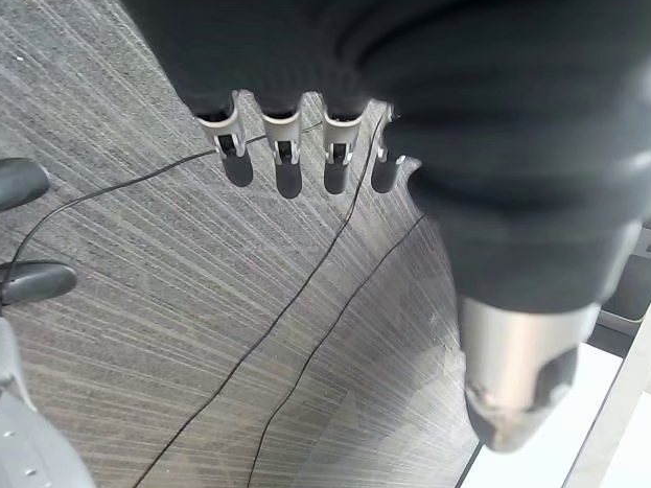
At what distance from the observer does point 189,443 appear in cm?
80.3

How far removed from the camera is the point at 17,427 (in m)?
0.255

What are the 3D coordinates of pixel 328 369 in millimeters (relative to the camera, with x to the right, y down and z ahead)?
(11, 432, 1094)

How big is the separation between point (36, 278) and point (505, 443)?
26.61 inches

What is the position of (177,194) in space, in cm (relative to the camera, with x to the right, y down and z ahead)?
(-28.5, -9.3, 64.5)

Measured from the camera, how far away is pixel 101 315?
2.006 feet

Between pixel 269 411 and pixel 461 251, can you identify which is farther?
pixel 269 411

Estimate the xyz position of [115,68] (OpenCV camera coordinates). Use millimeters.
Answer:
(-326, -272, 536)

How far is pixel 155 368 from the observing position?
2.319 ft

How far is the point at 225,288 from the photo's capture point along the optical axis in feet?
2.510

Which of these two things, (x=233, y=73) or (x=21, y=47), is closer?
(x=233, y=73)

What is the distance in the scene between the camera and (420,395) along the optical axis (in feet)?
5.480

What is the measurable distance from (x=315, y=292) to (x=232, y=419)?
0.414 meters

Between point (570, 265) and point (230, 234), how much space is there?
0.726 meters

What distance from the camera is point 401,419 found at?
1.599 m

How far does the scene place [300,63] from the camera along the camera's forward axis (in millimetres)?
73

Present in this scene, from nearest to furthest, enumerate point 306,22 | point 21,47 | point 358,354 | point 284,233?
point 306,22 < point 21,47 < point 284,233 < point 358,354

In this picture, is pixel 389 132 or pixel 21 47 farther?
pixel 21 47

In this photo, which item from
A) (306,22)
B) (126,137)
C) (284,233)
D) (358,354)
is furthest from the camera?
(358,354)

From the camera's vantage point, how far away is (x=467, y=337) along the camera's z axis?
81 mm

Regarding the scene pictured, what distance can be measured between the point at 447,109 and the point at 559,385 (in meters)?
0.069

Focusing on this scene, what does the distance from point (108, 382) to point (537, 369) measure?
0.795 metres
